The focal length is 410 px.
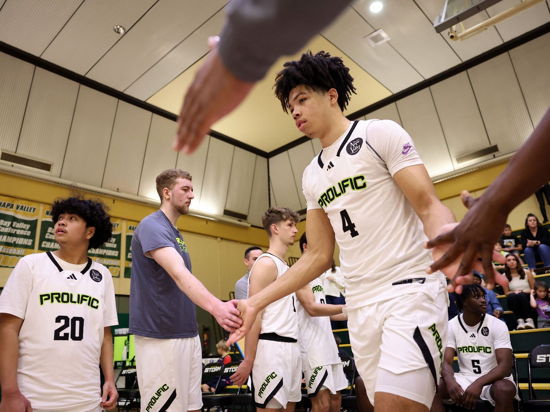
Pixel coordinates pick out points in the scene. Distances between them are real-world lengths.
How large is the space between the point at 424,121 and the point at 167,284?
1097 centimetres

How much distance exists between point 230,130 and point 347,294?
39.4 feet

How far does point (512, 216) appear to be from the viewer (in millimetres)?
11476

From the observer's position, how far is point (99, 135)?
35.7 ft

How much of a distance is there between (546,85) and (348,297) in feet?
37.1

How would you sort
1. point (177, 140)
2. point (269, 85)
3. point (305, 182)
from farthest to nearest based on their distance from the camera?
point (269, 85) > point (305, 182) > point (177, 140)

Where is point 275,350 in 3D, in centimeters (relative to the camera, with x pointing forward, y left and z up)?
(352, -1, -122)

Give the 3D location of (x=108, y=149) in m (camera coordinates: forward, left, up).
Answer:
(11.09, 4.42, 1.51)

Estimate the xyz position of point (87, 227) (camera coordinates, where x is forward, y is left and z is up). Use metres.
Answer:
(3.35, 1.50, -0.17)

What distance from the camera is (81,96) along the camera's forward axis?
1045 cm

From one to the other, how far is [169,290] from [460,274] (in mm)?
2430

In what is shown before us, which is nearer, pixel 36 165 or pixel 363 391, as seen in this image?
pixel 363 391

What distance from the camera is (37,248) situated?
939 centimetres

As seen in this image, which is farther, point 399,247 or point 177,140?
point 399,247

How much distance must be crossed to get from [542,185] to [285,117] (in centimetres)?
1260

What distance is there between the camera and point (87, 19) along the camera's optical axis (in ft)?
29.2

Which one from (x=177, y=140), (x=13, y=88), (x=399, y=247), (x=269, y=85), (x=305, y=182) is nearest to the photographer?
(x=177, y=140)

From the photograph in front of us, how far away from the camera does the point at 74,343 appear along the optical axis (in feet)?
9.24

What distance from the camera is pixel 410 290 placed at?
5.92 feet

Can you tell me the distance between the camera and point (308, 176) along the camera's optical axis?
2444 mm

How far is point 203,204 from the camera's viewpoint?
13.4 meters

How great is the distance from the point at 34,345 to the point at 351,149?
2338mm

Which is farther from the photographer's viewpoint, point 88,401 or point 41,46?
point 41,46
